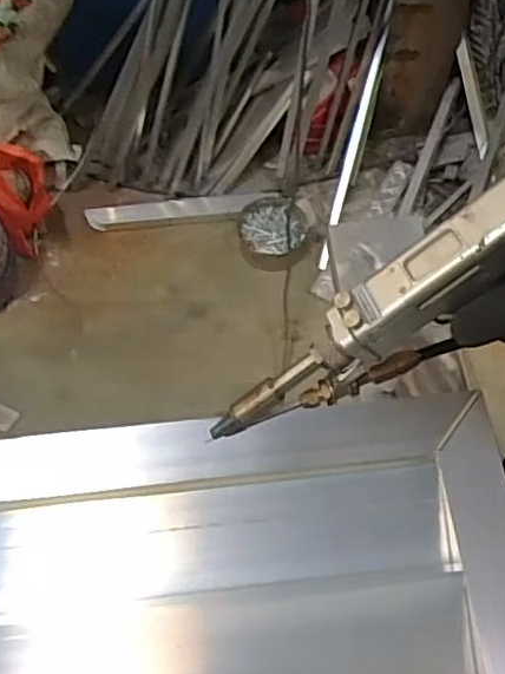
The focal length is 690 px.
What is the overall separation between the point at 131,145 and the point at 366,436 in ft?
4.58

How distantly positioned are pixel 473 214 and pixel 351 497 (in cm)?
26.4

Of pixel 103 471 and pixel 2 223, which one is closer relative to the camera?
pixel 103 471

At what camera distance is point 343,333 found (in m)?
0.40

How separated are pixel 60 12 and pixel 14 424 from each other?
2.756 feet

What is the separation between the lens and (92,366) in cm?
150.6

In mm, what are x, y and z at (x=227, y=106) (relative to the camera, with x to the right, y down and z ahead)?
(-63, -573, 1690)

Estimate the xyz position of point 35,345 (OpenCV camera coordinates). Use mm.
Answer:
(-467, 16, 1519)

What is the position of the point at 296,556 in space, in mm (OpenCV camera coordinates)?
(34, 168, 543)

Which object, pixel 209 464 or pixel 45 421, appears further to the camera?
pixel 45 421

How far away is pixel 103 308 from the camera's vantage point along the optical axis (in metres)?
1.57

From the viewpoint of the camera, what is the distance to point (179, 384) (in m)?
1.49

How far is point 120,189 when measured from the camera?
171.2 cm

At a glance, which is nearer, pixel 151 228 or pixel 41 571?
pixel 41 571

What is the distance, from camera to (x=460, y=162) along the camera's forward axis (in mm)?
1682

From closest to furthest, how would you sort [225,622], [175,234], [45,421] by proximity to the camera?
[225,622], [45,421], [175,234]

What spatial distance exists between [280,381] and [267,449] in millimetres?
140

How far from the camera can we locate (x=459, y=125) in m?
1.68

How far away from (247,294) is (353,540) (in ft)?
3.52

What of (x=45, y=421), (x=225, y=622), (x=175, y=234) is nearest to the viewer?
(x=225, y=622)

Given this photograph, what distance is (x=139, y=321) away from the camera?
61.37 inches

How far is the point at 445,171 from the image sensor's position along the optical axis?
1.67m

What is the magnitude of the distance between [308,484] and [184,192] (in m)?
1.28
